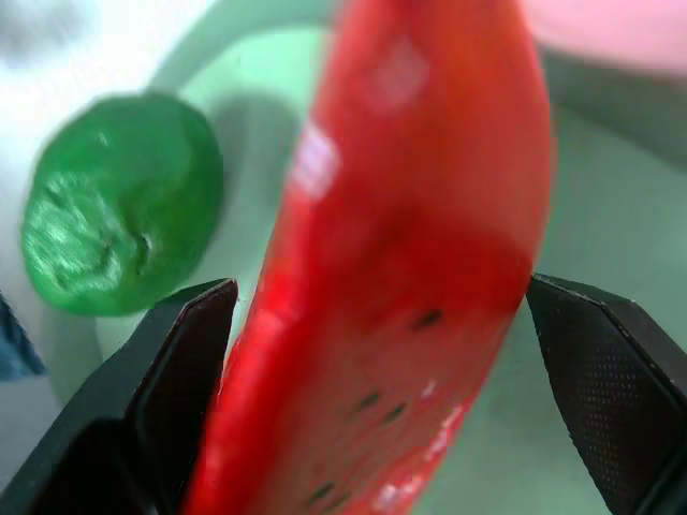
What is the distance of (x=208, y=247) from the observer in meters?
0.151

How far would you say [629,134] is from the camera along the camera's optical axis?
95mm

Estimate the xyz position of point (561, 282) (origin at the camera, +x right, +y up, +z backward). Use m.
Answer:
(0.046, -0.005, -0.087)

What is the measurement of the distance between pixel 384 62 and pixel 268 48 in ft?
0.315

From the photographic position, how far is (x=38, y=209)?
0.391ft

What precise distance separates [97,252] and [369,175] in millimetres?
88

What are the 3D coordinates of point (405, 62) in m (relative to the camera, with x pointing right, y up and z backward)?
(0.011, 0.031, -0.068)

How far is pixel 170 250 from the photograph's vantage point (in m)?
0.123

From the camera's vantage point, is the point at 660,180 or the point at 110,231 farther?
the point at 110,231

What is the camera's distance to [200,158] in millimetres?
124

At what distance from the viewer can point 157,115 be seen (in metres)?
0.123

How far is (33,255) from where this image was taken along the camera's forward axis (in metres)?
0.123

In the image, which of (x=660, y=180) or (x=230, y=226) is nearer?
(x=660, y=180)

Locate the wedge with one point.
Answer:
(397, 269)

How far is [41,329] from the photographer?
19.1 cm

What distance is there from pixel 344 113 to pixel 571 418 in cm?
7.1

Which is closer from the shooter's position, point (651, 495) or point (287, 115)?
point (651, 495)

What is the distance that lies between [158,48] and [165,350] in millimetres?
158
